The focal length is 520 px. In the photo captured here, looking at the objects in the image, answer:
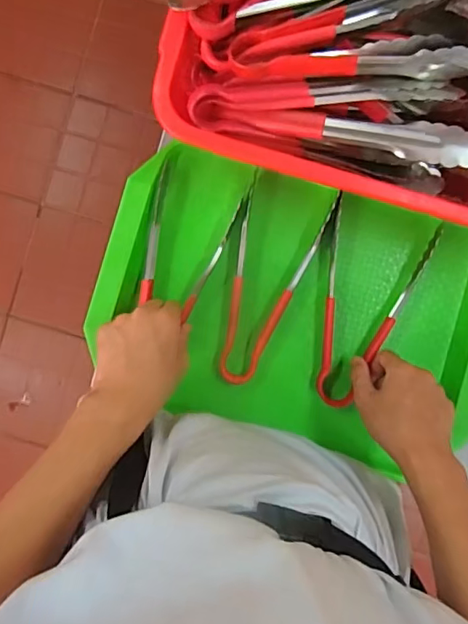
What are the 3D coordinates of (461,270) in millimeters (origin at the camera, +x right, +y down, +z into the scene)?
(255, -48, 578)

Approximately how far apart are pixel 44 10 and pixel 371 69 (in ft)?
4.214

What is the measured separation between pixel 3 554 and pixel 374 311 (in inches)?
16.31

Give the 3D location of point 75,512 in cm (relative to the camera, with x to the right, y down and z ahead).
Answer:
(-11.9, 14.9, 40.2)

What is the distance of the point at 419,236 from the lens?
0.571 m

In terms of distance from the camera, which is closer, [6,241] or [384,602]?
[384,602]

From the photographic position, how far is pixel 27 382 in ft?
4.466

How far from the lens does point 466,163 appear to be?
16.95 inches

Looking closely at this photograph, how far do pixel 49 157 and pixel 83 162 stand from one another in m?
0.123

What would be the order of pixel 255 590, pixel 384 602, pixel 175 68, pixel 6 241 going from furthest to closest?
pixel 6 241 > pixel 175 68 > pixel 384 602 > pixel 255 590

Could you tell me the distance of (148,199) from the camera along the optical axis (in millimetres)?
541

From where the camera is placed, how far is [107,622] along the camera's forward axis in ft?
0.930

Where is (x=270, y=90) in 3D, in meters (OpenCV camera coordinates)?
(0.033, -0.202, 0.455)

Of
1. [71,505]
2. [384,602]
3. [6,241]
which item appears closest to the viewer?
[384,602]

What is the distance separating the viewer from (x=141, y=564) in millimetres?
309

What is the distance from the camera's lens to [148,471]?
422 millimetres

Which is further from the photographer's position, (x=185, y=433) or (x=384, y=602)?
(x=185, y=433)

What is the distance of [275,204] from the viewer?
564 mm

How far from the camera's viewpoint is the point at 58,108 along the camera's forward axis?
1.358 metres

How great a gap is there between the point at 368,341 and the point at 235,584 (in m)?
0.335

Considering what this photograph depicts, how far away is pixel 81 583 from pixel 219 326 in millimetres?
312

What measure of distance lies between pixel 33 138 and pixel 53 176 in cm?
14.3
